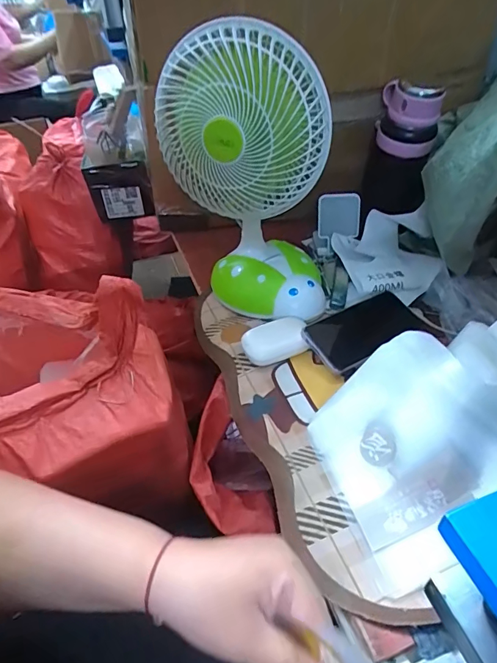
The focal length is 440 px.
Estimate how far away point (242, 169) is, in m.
0.504
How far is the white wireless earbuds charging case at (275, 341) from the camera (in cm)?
57.7
